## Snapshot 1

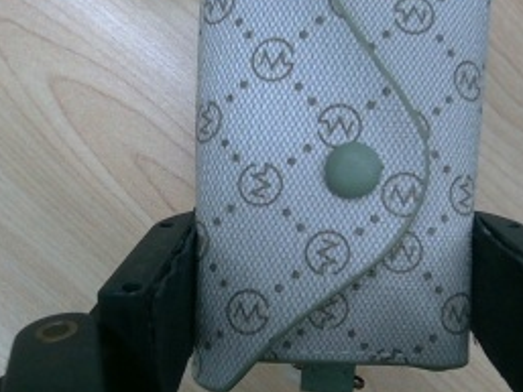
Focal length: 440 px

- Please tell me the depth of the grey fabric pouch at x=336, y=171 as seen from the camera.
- 83 mm
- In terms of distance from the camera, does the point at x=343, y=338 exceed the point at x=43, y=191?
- nope
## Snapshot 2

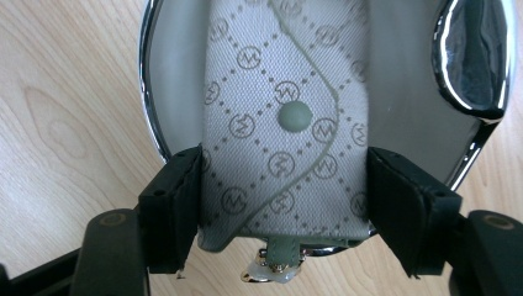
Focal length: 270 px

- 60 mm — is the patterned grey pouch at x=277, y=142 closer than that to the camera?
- nope
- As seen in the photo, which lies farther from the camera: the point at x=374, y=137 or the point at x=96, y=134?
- the point at x=96, y=134
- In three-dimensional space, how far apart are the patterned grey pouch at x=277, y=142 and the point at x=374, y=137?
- 50 mm
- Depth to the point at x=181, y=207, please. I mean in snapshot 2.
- 72 mm
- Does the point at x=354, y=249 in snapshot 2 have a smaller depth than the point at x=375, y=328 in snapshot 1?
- nope
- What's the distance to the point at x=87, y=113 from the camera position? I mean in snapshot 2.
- 152 mm
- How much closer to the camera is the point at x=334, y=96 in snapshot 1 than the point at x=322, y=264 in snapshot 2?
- 144 mm
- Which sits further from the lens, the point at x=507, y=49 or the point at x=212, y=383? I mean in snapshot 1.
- the point at x=507, y=49
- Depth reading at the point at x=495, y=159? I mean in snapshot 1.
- 167 mm
